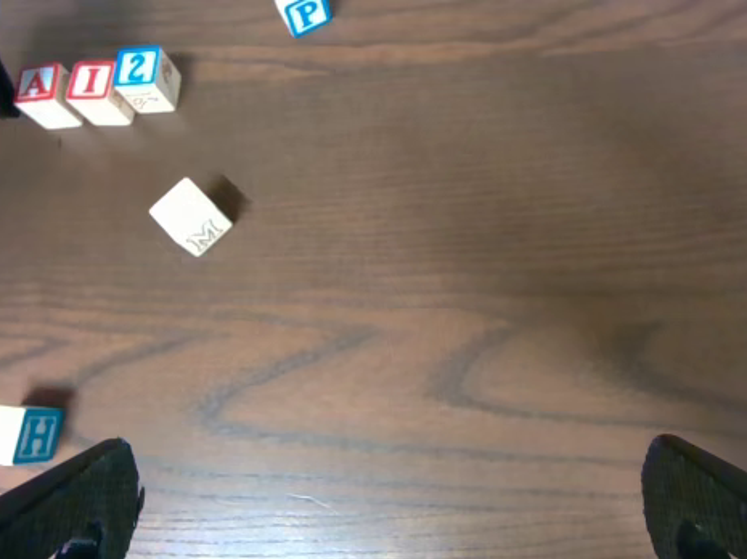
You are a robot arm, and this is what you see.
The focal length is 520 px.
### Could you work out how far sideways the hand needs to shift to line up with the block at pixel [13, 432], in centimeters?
Probably 20.2 centimeters to the left.

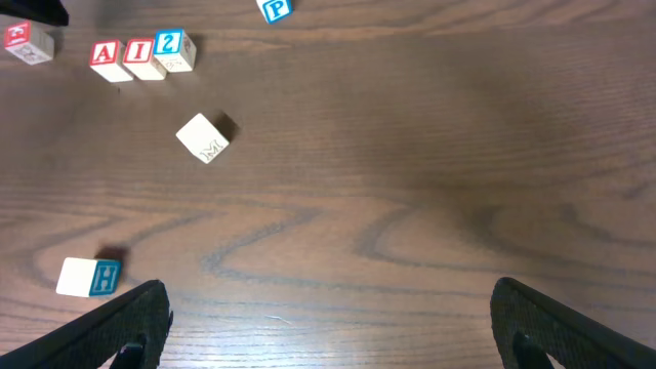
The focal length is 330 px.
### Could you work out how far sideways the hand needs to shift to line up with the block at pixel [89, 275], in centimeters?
Probably 20.2 centimeters to the left.

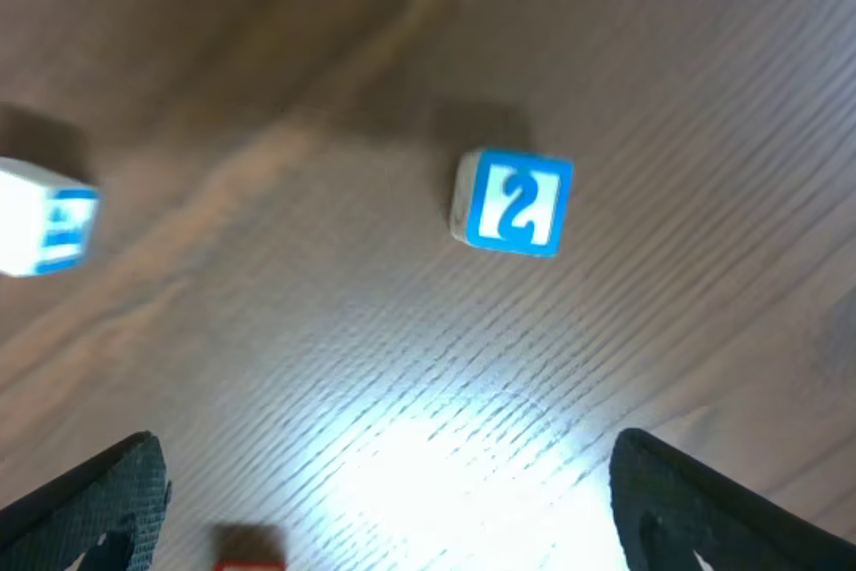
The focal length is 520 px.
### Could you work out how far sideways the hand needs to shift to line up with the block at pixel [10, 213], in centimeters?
Probably 11.2 centimeters to the left.

